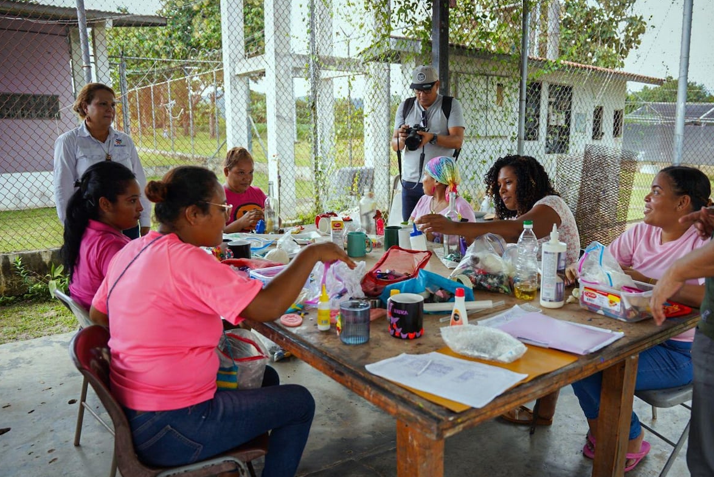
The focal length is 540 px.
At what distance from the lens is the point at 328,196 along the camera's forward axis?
678 cm

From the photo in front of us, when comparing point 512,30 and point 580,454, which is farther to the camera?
point 512,30

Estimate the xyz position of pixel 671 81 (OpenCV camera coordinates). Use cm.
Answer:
(697, -349, 1197)

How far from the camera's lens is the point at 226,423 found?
1.66m

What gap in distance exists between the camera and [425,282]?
79.7 inches

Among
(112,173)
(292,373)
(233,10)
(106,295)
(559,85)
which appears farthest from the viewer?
(559,85)

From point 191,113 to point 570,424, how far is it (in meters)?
9.20

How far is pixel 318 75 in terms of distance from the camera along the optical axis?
6.41 metres

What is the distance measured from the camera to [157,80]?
15375 mm

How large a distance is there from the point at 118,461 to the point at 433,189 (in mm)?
2715

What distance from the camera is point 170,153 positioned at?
40.5ft

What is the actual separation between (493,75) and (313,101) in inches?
123

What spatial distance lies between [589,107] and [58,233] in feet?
32.7

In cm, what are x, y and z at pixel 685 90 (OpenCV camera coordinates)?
(328, -147, 538)

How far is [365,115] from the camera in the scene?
23.7 feet

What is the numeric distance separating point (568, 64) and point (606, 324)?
8144 mm

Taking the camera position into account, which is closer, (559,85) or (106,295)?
(106,295)

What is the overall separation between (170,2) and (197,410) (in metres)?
13.7

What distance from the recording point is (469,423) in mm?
1273

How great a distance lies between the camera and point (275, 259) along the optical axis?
280cm

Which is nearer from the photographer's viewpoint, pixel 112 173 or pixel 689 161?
pixel 112 173

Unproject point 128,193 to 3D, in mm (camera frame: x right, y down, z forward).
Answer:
(-1057, -210, 2498)

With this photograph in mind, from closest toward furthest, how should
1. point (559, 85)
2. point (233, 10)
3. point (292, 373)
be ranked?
point (292, 373), point (233, 10), point (559, 85)
